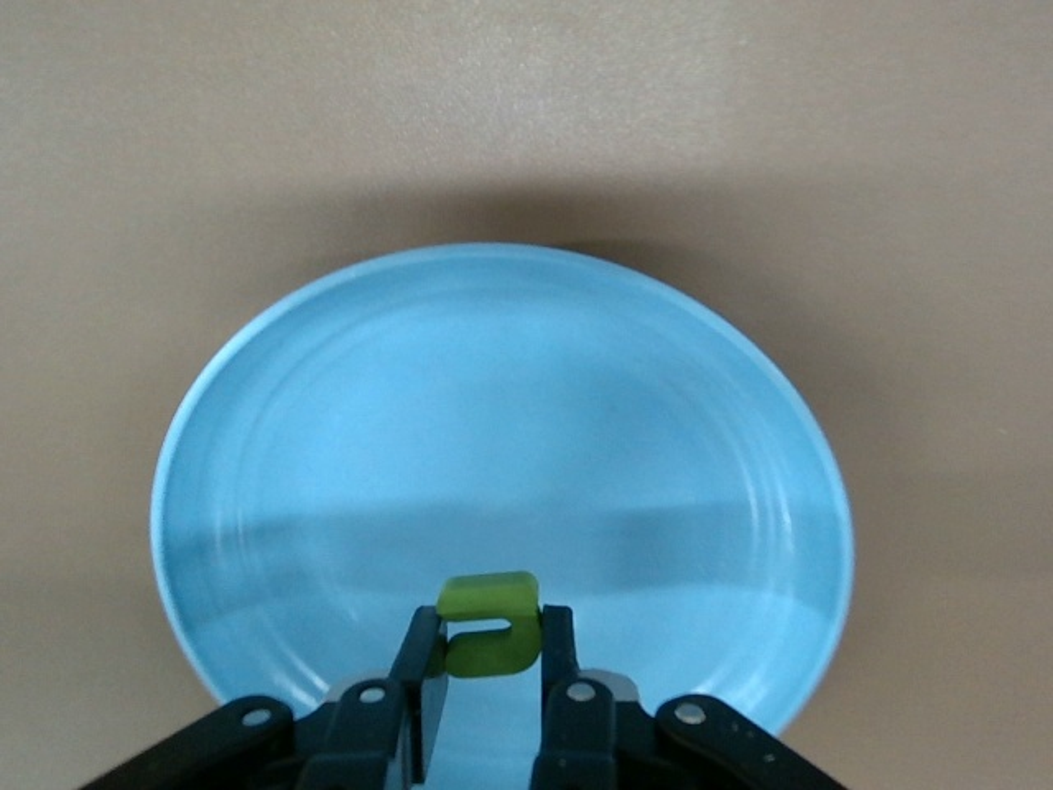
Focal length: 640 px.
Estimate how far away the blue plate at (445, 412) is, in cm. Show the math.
Actual size ≈ 18.1 cm
Edge pixels: (158, 470), (844, 494)
Size in pixels = √((844 − 158)² + (494 − 470)²) = 686 px
Depth = focal length × actual size ÷ size in pixels = 640 × 18.1 ÷ 686 = 16.9 cm
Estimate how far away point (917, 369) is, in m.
0.180
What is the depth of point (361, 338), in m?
0.171
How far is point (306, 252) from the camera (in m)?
0.173
